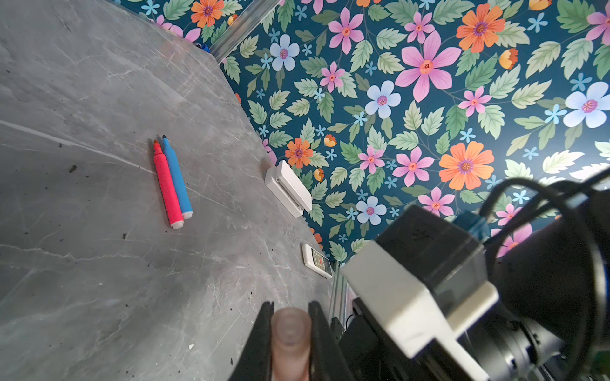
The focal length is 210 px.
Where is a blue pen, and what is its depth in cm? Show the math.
Pixel: (177, 178)
Edges: (164, 135), (189, 218)
Size in pixels = sqrt((189 - 164)**2 + (218 - 135)**2) = 87 px
Real size ~ 12.3 cm
Distance = focal length * real size / size in pixels = 210 * 12.3 / 87 = 29.7 cm
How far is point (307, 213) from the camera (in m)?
0.721
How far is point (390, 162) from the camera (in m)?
0.610
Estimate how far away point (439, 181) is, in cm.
58.5
